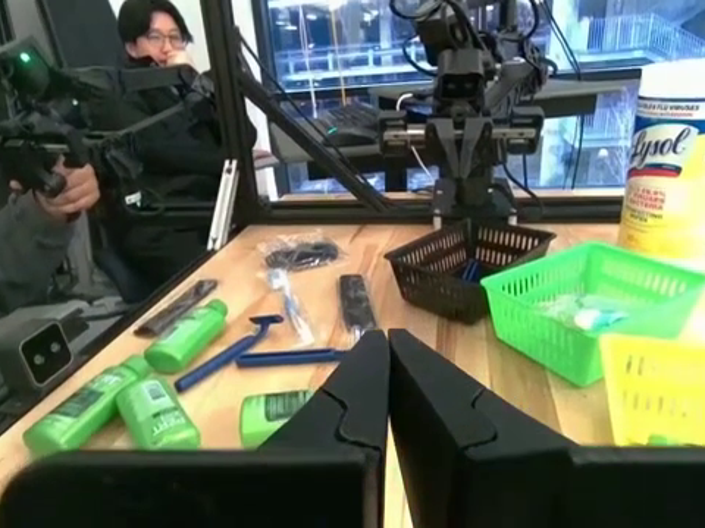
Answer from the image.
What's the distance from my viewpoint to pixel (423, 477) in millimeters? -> About 74 mm
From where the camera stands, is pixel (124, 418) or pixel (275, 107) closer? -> Pixel (124, 418)
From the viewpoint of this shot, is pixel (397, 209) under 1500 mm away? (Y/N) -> Y
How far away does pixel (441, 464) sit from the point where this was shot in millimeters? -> About 66 mm
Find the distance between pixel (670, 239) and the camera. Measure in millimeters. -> About 502 mm
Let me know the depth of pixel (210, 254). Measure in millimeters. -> About 664 mm
